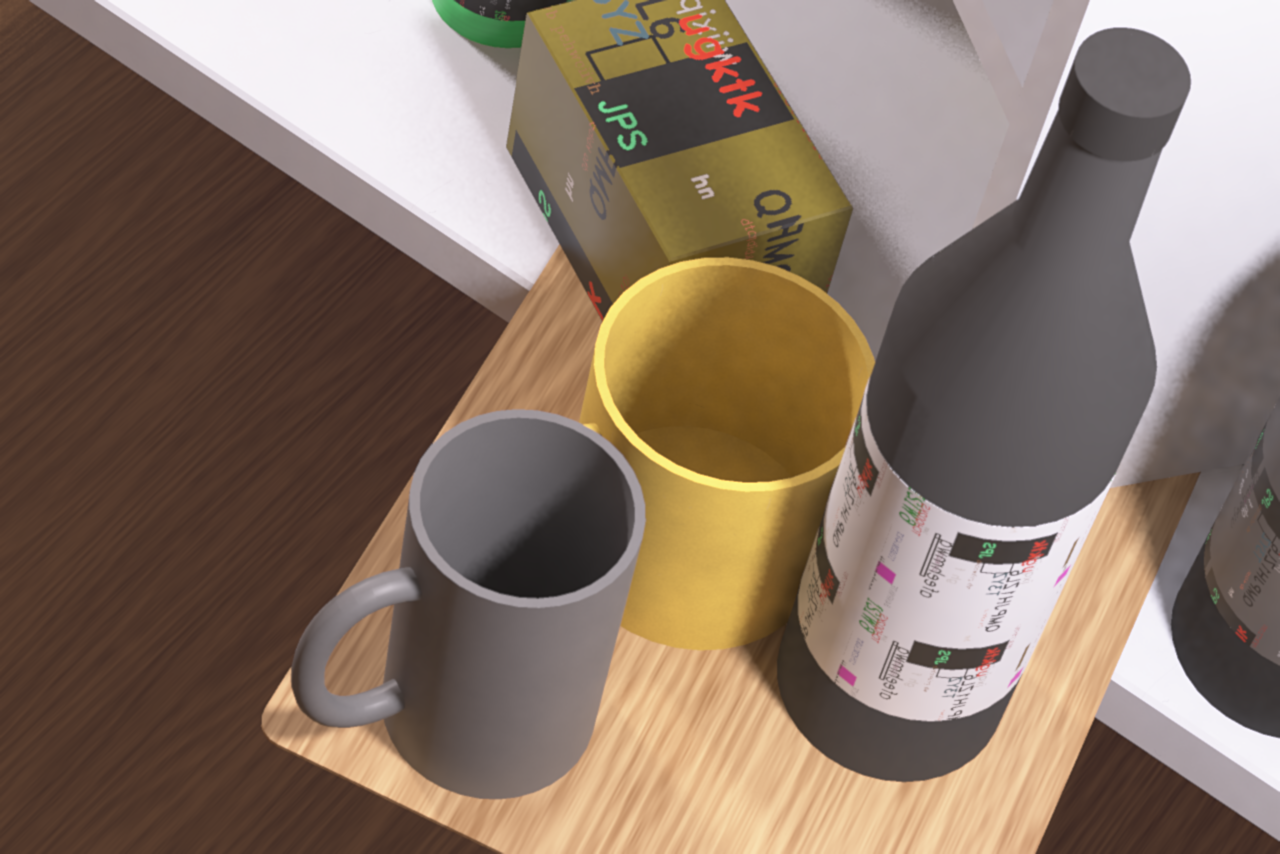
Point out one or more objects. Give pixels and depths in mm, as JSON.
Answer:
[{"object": "mug", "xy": [732, 413], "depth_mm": 1063}, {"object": "box", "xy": [666, 146], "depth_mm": 1052}]

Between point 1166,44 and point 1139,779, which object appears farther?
point 1139,779

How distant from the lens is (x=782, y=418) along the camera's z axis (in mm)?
1051

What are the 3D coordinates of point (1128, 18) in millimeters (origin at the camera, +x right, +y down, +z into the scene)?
(134, -112, 865)

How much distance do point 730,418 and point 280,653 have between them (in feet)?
2.813

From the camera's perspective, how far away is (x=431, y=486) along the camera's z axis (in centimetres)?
93.0

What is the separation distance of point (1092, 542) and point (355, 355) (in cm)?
99.8

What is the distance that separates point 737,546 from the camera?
0.976 m

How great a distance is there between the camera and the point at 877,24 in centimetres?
117.6

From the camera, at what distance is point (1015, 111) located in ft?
2.995

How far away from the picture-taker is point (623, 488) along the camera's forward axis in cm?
92.6

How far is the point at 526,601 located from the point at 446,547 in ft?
0.288

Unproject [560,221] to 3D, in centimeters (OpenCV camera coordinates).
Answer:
(-2.8, -7.2, 110.7)

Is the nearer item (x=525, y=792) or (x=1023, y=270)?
(x=1023, y=270)

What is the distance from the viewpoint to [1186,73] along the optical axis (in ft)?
2.587

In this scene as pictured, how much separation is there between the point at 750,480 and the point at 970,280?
22.9cm

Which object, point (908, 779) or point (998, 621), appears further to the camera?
point (908, 779)

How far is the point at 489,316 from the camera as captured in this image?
204.1 cm
